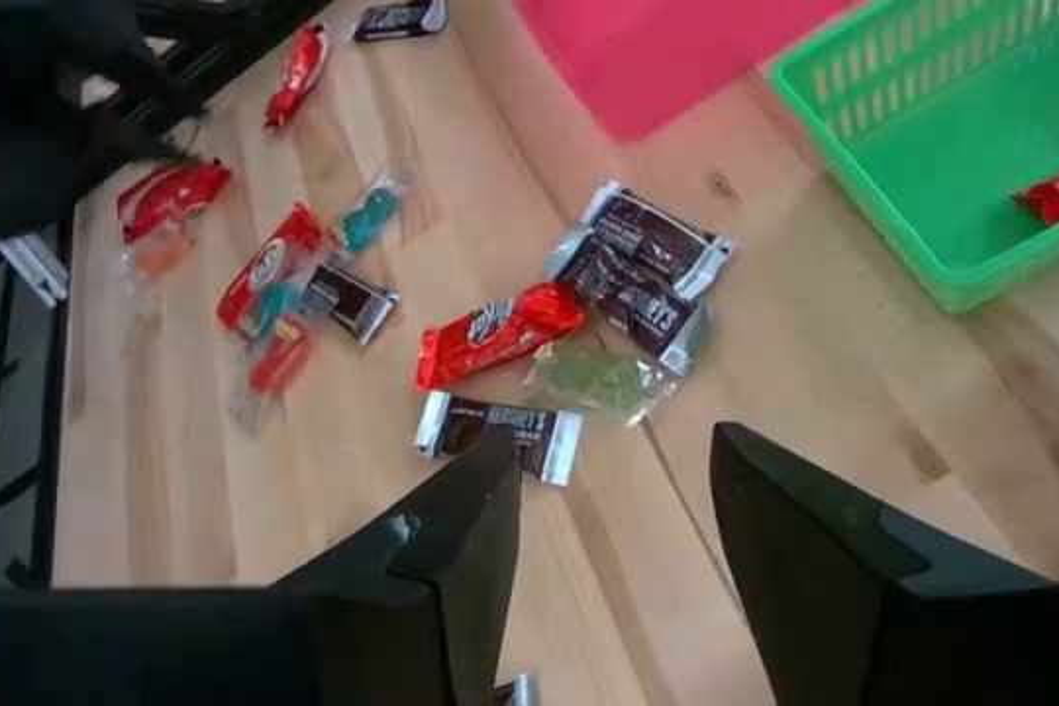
<question>What's the range from the camera to the red candy located at (516, 324)?</question>
<answer>about 28.8 centimeters</answer>
<question>Tell me how wide the dark wrapper located at (663, 322) is.</question>
<answer>about 2.6 centimeters</answer>
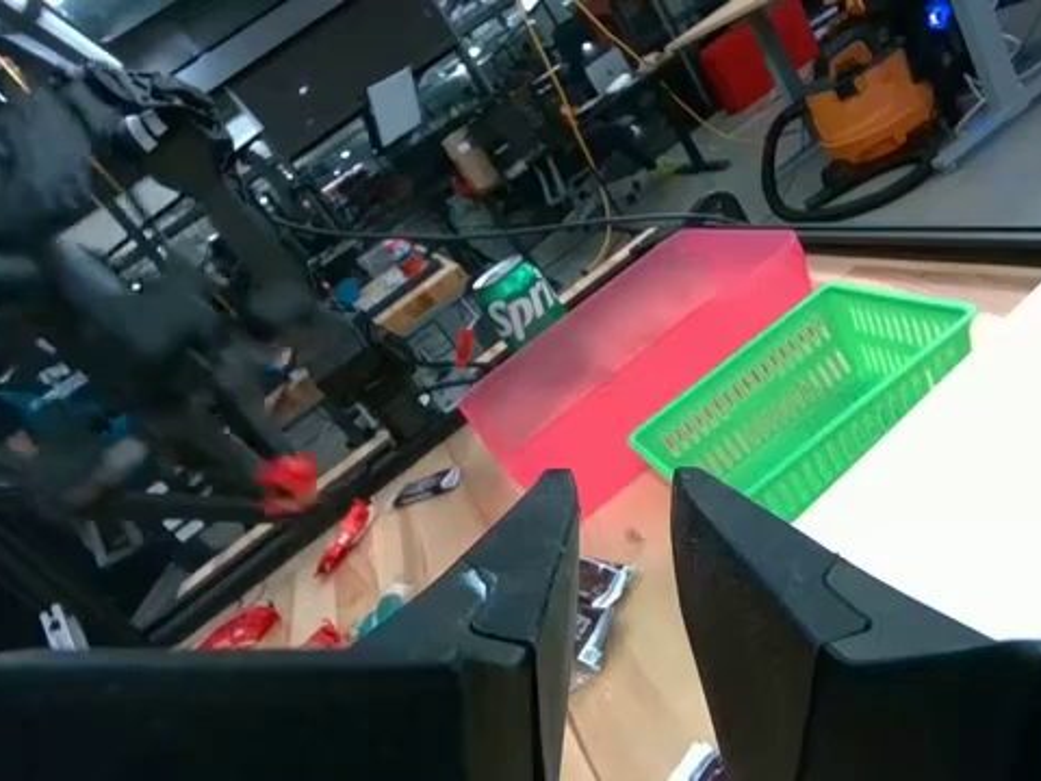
<question>What's the range from the camera to the green can?</question>
<answer>about 63.5 centimeters</answer>
<question>Tell me how wide the green can is.</question>
<answer>about 6.3 centimeters</answer>
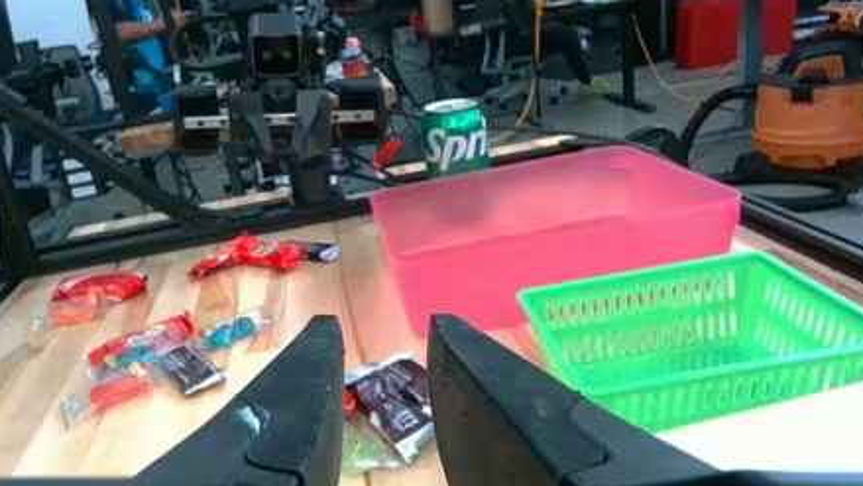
<question>What's the range from the camera to the green basket?</question>
<answer>about 39.3 centimeters</answer>
